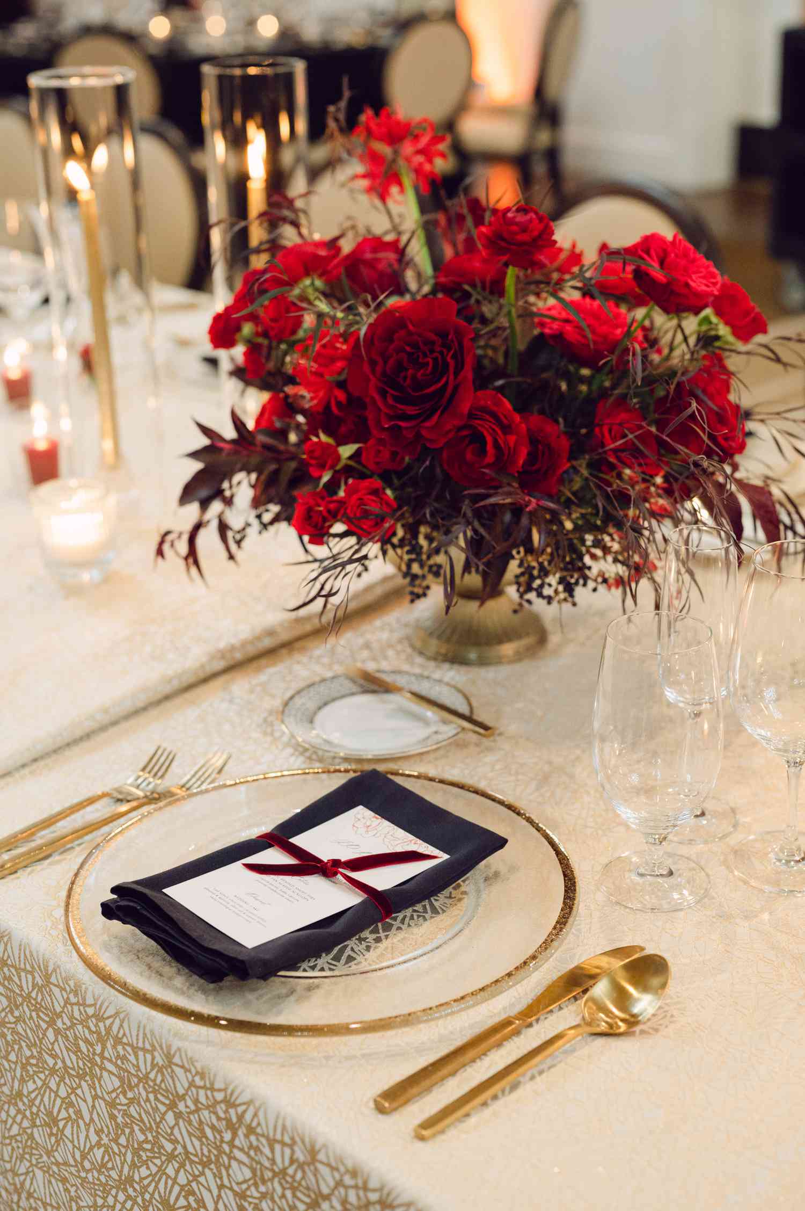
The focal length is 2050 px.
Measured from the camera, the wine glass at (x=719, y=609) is 1.47 metres away.
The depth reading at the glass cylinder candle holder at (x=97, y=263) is 2.02 metres.
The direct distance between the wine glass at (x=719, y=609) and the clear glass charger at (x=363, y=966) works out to 0.40 metres.
